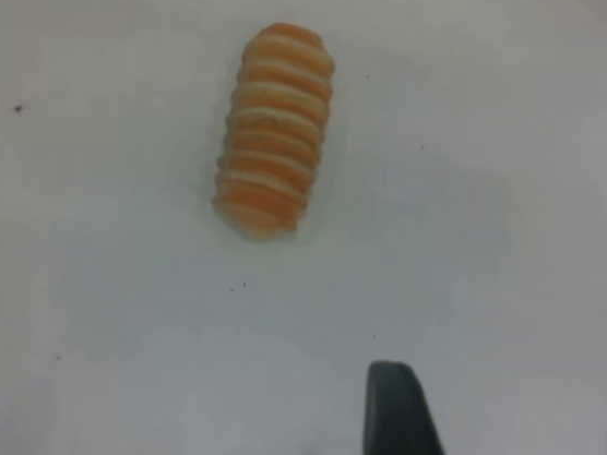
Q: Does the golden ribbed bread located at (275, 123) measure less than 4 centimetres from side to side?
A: no
